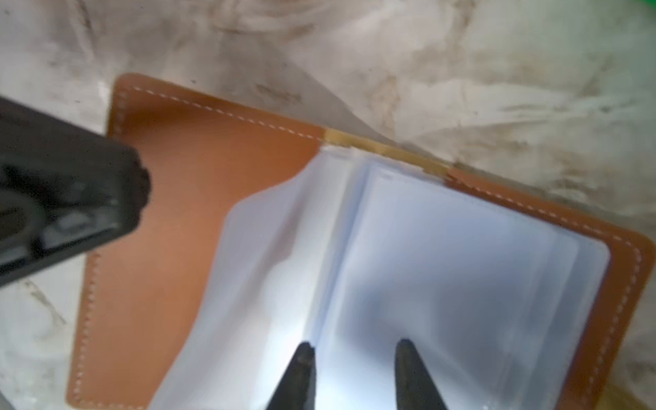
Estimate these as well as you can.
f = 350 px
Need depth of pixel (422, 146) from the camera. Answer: 112 mm
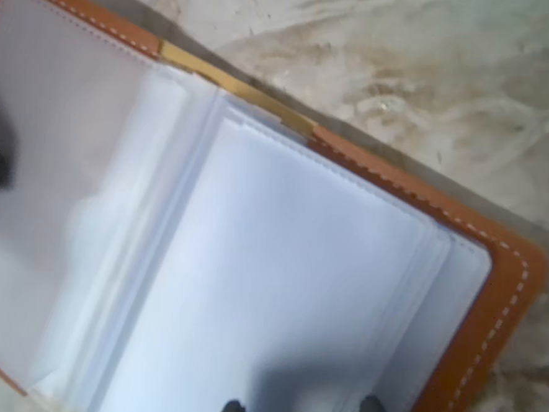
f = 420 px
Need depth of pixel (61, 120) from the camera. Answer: 115 mm
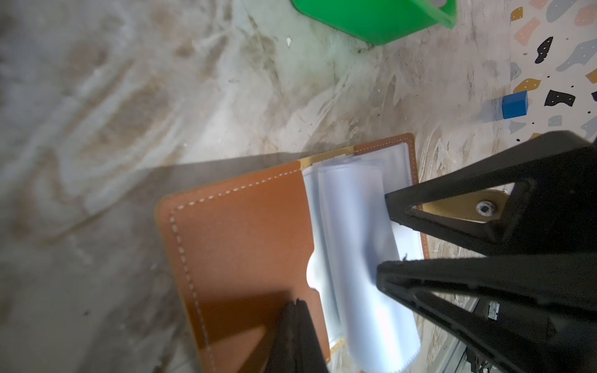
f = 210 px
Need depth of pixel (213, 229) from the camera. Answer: 73 mm
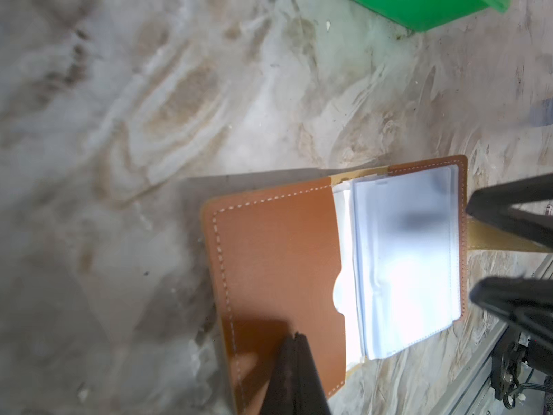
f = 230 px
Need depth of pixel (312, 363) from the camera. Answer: 75 mm
